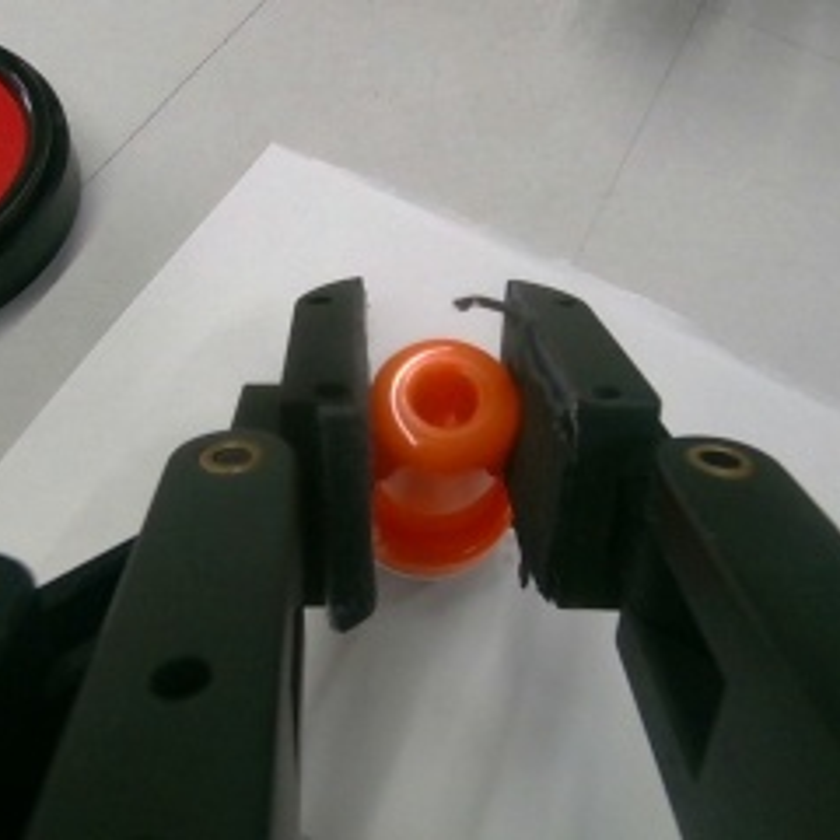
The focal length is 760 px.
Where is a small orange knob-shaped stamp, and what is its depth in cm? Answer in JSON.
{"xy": [446, 404], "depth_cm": 9.9}
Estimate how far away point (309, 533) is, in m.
0.077
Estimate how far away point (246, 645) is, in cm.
5.1
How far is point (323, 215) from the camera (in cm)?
15.1
